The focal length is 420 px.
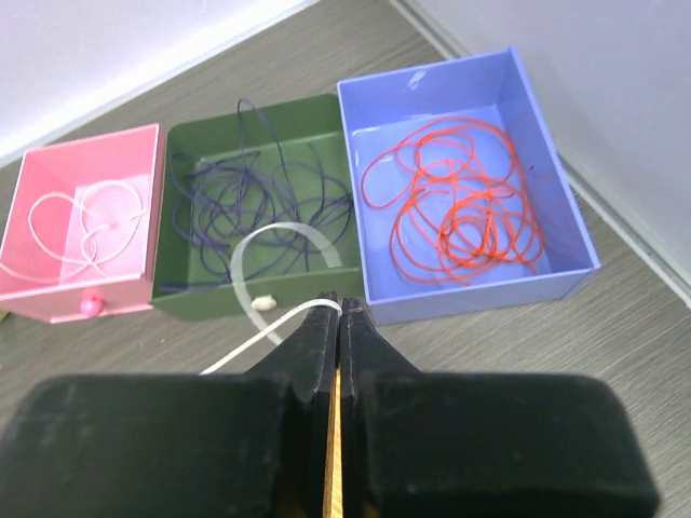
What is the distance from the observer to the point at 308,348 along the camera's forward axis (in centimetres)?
9.6

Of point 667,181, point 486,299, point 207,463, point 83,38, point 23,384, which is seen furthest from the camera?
point 83,38

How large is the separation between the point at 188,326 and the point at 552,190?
1.140 ft

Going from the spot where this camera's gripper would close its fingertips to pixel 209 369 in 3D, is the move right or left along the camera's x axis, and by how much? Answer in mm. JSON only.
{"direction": "left", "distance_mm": 118}

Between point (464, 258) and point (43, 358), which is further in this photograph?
point (43, 358)

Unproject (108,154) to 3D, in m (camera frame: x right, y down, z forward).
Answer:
(-0.253, -0.110, 0.444)

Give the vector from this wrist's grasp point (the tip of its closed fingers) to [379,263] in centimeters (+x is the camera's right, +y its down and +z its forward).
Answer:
(3.3, -1.3, 24.5)

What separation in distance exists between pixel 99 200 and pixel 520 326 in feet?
1.517

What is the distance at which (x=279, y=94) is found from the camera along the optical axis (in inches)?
19.95

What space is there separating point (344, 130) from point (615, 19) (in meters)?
0.230

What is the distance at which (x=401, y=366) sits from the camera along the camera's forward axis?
0.086m

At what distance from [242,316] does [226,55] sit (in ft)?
1.183

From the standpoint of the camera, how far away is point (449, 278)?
1.233 ft

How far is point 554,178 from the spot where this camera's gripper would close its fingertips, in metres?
0.263

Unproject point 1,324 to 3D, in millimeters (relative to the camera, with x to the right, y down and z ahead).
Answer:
(-362, 69, 438)

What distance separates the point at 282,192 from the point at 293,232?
0.050 meters

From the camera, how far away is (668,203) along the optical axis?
36.4cm

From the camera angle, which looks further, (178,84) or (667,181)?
(178,84)

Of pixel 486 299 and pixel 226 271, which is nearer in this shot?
pixel 486 299

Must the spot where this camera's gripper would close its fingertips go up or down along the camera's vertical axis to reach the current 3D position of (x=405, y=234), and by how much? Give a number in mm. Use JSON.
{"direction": "up", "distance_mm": 40}

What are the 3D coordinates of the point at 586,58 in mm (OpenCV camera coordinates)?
(213, -177, 372)

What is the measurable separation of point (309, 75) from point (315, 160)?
0.131 m

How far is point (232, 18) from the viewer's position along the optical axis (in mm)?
560

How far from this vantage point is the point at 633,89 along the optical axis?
1.131ft

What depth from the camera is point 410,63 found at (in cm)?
49.4

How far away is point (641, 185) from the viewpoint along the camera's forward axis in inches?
15.05

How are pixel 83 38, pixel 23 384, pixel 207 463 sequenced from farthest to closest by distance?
1. pixel 83 38
2. pixel 23 384
3. pixel 207 463
